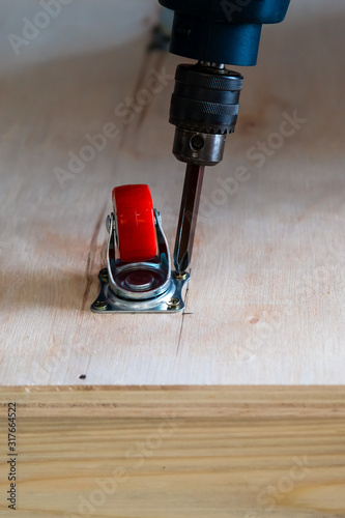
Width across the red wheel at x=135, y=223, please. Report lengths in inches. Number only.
0.7
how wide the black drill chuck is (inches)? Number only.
1.2
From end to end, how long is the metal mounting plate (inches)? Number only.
1.6
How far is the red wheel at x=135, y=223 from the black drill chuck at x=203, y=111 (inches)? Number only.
2.4
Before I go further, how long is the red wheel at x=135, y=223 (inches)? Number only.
1.4
